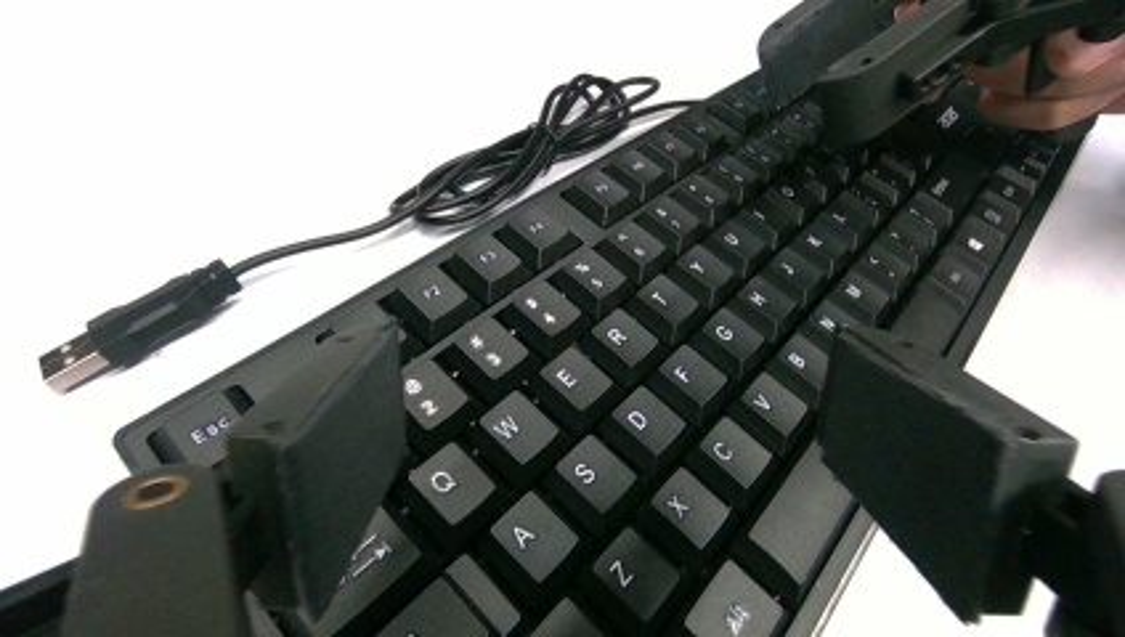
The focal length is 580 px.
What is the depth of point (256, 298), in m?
0.163
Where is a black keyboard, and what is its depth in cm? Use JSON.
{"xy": [619, 502], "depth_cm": 12.3}
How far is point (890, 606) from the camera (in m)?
0.135
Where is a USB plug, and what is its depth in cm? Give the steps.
Location: (147, 325)
Edges: (128, 304), (150, 349)
Apparent span = sqrt((150 - 128)**2 + (349 - 304)**2) = 50 px
Actual span ~ 1.3 cm
Distance from the camera = focal length * actual span / apparent span = 580 * 1.3 / 50 = 15.1 cm
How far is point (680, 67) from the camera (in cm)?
28.3
